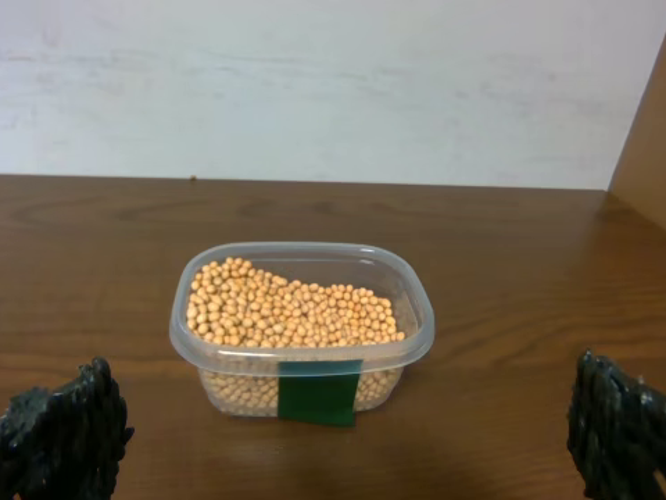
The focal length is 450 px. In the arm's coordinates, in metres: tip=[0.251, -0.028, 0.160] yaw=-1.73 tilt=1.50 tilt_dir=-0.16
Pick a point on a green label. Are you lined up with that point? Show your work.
Green label: at (318, 393)
Going straight down, the gripper lands: below the image
Offset right in the image ≈ -0.003 m
Offset up in the image ≈ 0.125 m
Image right, in the arm's axes = (cos(yaw), sin(yaw)) = (cos(-1.73), sin(-1.73)) = (-0.159, -0.987)
Image up, in the arm's axes = (-sin(yaw), cos(yaw)) = (0.987, -0.159)
Move = offset right · image right + offset up · image up = -0.003 · (-0.159, -0.987) + 0.125 · (0.987, -0.159) = (0.124, -0.017) m
Target = tip + move = (0.251, -0.028) + (0.124, -0.017) = (0.375, -0.045) m
Length of the move = √(0.124² + (-0.017)²) = 0.125 m
Lined up (within 0.02 m)? 0.125 ≥ 0.02, so no
